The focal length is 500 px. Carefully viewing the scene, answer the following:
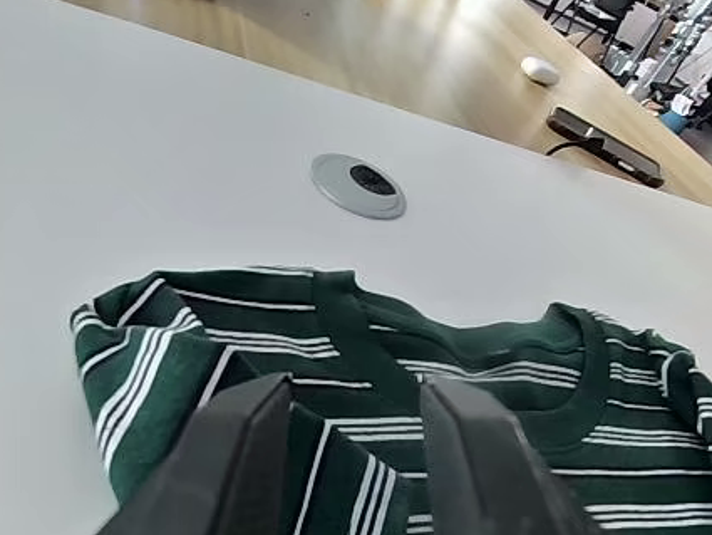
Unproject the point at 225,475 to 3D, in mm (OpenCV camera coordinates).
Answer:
(-17, 27, 62)

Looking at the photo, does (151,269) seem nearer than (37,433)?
No

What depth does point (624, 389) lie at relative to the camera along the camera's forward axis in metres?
0.251

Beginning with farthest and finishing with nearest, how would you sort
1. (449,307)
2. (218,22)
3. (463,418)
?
(218,22), (449,307), (463,418)

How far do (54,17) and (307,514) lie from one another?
31.5 centimetres

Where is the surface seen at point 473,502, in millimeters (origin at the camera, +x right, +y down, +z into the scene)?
(15, 30, 62)

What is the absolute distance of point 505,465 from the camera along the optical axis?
2.60 inches

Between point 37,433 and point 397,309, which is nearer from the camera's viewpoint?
point 37,433

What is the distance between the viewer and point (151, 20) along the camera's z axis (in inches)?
14.51

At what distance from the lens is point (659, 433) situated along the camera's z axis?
238 mm

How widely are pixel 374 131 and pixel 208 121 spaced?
0.126 m

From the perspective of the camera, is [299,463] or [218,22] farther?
[218,22]

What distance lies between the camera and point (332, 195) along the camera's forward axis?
11.38 inches

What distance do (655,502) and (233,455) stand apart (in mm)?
210

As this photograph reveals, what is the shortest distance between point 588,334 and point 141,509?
25.4 centimetres

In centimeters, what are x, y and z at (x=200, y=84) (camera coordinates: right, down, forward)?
(-9.4, -10.8, 31.8)

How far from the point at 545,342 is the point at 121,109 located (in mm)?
242

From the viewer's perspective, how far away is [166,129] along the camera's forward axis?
0.884 ft

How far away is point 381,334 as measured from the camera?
0.209 metres

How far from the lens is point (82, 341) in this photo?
6.00 inches

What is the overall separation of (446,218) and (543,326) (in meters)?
0.094

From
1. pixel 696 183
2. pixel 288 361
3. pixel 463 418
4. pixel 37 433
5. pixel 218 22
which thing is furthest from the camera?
pixel 696 183

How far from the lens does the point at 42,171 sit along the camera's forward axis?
8.34 inches
